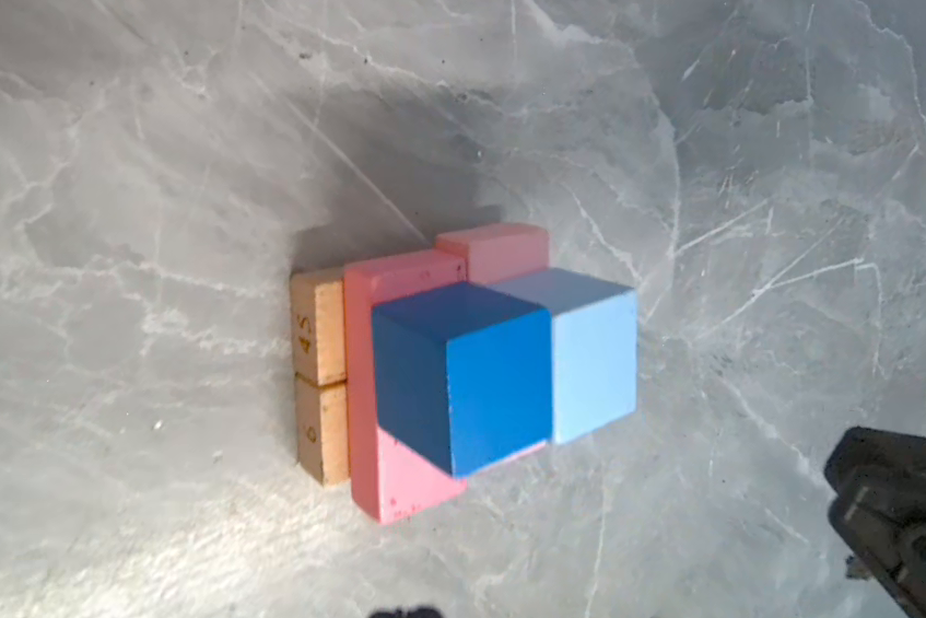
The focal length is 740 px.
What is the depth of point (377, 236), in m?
0.208
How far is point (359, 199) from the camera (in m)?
0.203
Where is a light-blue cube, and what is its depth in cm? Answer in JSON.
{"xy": [588, 306], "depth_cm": 17.2}
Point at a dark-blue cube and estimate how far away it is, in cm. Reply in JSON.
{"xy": [465, 357], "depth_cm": 15.2}
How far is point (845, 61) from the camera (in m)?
0.341
